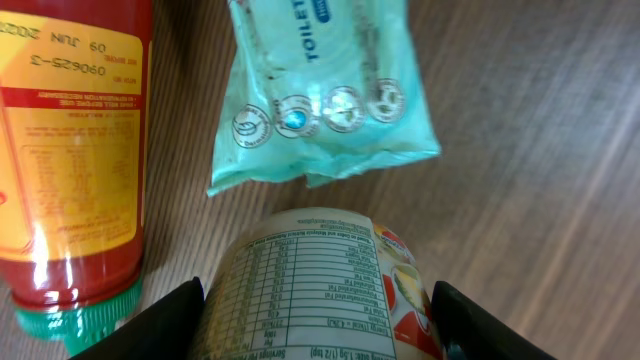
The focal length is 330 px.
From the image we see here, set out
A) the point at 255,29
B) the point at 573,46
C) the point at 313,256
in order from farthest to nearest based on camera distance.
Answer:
the point at 573,46 > the point at 255,29 > the point at 313,256

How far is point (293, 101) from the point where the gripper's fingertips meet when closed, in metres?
0.060

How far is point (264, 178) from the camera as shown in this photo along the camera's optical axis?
0.377 feet

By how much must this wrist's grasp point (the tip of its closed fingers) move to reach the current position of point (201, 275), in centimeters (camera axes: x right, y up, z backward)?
(-5.2, -0.9, -5.2)

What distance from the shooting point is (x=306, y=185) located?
139 mm

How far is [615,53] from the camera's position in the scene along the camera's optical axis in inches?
4.92

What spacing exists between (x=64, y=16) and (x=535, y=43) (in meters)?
0.159

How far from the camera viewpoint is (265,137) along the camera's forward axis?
10.4 centimetres

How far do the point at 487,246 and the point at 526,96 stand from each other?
6.4 cm

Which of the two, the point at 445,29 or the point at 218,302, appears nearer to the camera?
the point at 218,302

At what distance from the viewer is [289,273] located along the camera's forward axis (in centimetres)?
7.3

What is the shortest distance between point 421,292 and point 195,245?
0.338ft

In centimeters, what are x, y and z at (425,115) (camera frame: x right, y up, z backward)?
(3.9, 2.3, -11.8)

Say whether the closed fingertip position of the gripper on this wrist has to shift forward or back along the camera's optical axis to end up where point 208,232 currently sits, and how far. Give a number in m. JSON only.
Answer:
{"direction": "forward", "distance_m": 0.049}

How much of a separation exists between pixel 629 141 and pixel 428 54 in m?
0.088

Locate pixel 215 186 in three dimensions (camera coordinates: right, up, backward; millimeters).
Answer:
(-36, -3, -115)

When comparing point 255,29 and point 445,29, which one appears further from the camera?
point 445,29

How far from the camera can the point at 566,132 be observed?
13.0 cm

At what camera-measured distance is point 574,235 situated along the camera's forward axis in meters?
0.136

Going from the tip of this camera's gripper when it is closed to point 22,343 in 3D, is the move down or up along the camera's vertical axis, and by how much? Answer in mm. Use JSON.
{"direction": "down", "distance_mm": 45}

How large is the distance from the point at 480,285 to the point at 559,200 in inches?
1.91

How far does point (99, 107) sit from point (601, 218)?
193 millimetres

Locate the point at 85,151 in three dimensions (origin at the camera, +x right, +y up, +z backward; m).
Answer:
(-0.071, 0.009, -0.099)

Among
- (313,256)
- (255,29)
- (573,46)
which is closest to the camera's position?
(313,256)

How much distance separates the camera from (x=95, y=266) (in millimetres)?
113

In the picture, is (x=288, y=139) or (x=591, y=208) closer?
(x=288, y=139)

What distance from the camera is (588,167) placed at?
0.432 feet
